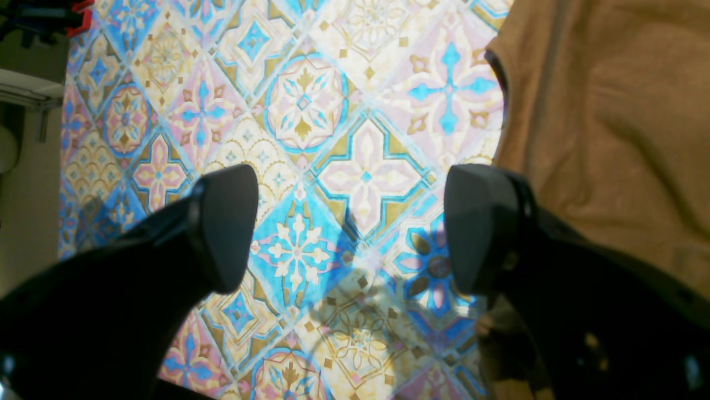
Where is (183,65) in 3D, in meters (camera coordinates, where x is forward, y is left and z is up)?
(0.343, 0.203, 0.157)

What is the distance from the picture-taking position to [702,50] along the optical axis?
6.77 inches

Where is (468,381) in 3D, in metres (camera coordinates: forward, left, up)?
(0.217, -0.078, -0.129)

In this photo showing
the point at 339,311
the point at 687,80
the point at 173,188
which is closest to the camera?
the point at 687,80

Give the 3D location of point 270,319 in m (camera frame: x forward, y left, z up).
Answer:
(0.284, 0.085, -0.110)

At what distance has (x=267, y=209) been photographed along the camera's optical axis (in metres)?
0.29

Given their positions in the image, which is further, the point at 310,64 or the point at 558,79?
the point at 310,64

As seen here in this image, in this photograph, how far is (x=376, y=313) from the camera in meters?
0.24

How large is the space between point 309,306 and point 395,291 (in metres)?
0.08

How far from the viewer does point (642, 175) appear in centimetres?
18.1

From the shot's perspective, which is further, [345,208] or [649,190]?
[345,208]

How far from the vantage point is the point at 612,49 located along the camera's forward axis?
19.0 centimetres

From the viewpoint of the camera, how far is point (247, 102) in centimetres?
30.4

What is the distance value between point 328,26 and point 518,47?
0.524ft

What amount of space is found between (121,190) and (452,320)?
1.366 ft

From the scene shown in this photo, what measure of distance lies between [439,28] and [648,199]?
7.17 inches

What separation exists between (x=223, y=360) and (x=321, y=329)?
12.1 centimetres

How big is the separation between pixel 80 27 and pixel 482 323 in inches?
25.92

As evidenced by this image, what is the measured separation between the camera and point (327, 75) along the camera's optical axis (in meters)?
0.27

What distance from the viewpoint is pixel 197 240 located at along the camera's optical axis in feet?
0.23

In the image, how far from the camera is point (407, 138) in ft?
0.79

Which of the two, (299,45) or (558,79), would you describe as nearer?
(558,79)

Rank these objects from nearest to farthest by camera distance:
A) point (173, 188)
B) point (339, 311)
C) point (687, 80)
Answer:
point (687, 80) < point (339, 311) < point (173, 188)
